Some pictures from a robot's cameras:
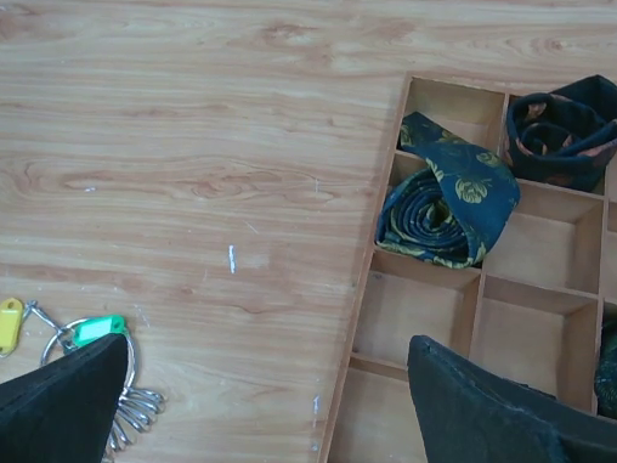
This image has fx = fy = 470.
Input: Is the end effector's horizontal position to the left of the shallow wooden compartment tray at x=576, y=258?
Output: Yep.
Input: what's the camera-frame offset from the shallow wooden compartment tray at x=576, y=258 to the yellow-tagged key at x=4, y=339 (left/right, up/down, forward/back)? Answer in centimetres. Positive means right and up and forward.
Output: [-47.9, -6.8, +1.1]
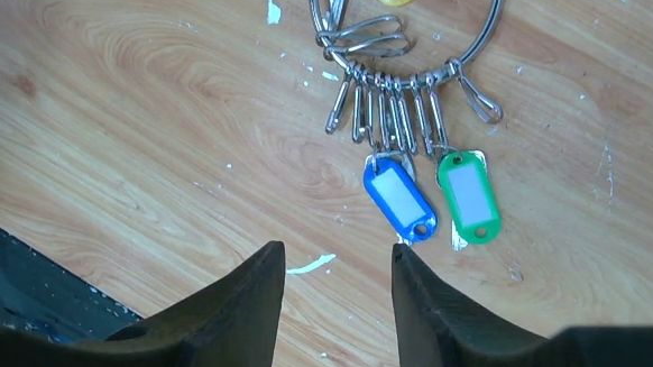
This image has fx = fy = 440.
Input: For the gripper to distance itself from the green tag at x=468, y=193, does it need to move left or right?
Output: left
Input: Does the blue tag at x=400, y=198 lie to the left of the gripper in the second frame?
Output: Nope.
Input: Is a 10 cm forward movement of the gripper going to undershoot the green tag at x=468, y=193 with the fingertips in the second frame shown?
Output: Nope.
